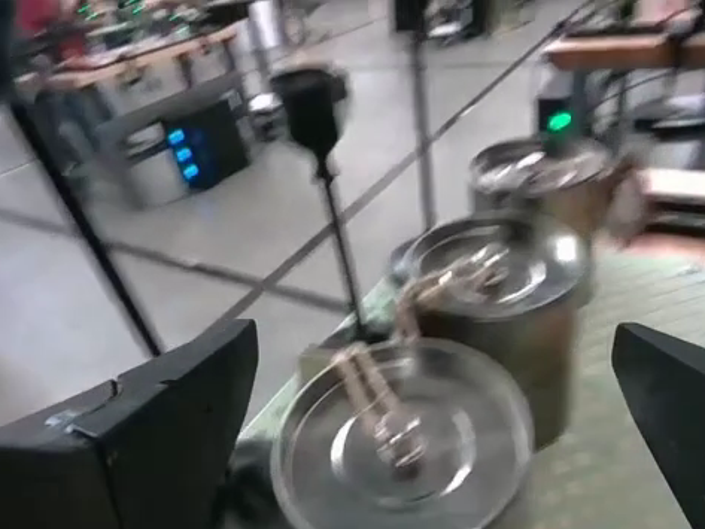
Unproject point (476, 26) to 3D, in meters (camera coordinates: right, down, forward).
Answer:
(1.351, -2.599, 5.154)

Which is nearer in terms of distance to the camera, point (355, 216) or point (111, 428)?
point (111, 428)

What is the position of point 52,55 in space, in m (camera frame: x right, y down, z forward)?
(-1.789, -1.253, 3.055)

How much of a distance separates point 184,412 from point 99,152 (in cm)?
351.8

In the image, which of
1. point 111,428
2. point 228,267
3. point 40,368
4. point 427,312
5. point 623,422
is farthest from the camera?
point 228,267

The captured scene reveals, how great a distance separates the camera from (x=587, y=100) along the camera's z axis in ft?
4.707

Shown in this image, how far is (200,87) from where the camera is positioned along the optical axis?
11.653 feet

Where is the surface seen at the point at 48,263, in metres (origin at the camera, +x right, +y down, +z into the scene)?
(-1.721, -0.008, 2.891)

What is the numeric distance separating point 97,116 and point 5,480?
3.460 metres

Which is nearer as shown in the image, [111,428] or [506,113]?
[111,428]

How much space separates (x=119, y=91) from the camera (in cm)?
315.6

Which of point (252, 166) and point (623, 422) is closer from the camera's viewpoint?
point (623, 422)

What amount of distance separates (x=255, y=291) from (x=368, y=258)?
0.541m

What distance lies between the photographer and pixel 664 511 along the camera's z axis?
1.052ft

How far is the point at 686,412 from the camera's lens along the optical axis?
0.257 feet

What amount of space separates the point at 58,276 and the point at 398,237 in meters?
1.842

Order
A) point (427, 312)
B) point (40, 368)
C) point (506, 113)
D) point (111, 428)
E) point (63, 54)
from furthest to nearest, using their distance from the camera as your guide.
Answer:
point (506, 113), point (63, 54), point (40, 368), point (427, 312), point (111, 428)

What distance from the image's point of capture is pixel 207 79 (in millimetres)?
3747

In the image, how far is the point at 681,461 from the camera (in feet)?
0.263

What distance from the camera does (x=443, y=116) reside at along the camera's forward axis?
365.5cm

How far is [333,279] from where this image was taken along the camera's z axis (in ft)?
7.238

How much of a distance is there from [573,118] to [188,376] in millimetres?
1654

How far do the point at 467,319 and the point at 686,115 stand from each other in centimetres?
287.8
